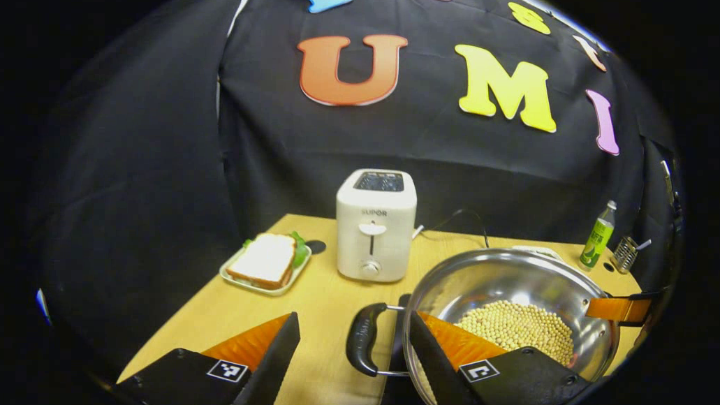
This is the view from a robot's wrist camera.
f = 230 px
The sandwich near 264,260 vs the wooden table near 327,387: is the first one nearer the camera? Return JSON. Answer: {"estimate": false}
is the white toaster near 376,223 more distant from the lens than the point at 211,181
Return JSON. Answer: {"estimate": false}
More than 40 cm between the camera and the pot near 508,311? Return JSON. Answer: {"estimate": false}
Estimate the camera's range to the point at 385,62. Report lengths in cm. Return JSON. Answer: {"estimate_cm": 46.3}
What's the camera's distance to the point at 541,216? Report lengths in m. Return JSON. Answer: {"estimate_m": 0.508}
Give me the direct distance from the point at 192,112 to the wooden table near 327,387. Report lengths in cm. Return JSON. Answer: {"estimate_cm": 67.1}
